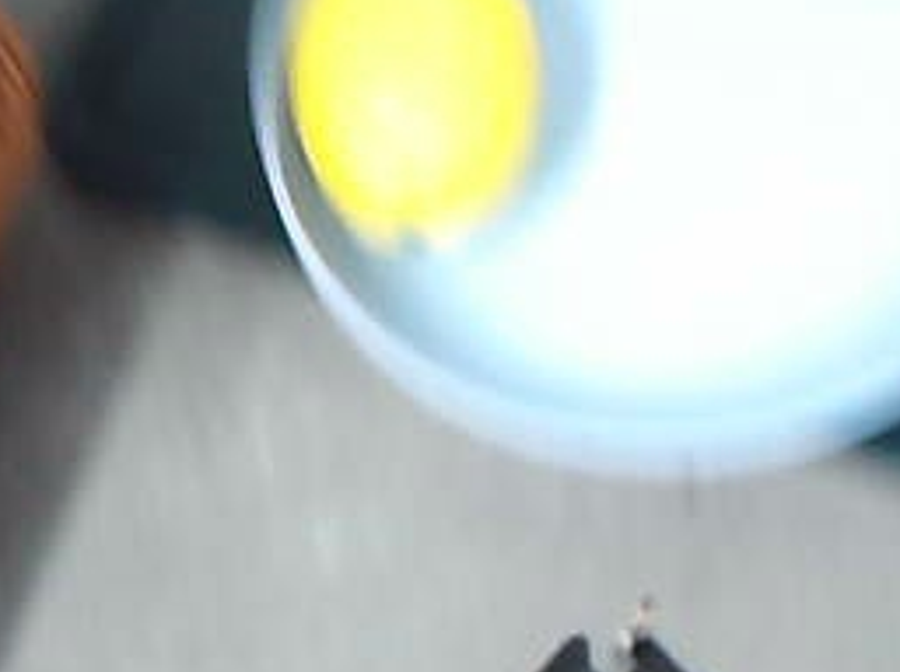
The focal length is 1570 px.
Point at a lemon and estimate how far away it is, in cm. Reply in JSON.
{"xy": [414, 61], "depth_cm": 34.1}
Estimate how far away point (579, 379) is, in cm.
36.7
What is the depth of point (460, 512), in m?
0.373
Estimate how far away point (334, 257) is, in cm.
36.6
